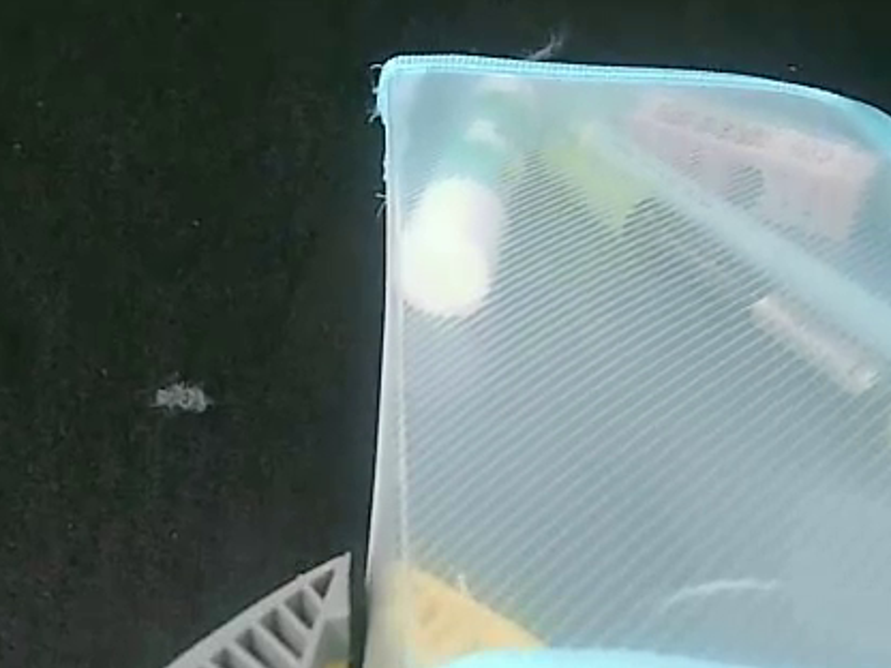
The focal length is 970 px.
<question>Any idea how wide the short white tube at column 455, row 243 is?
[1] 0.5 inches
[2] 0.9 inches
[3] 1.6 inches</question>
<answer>[2]</answer>
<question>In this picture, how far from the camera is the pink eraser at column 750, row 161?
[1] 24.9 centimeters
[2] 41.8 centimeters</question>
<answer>[1]</answer>
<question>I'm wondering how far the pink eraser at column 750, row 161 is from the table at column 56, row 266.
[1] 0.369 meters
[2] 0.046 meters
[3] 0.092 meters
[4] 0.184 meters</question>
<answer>[4]</answer>
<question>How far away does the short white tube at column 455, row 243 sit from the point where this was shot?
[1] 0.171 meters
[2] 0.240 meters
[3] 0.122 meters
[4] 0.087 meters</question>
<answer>[2]</answer>
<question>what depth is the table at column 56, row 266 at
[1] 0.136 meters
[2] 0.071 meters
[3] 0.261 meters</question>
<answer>[3]</answer>
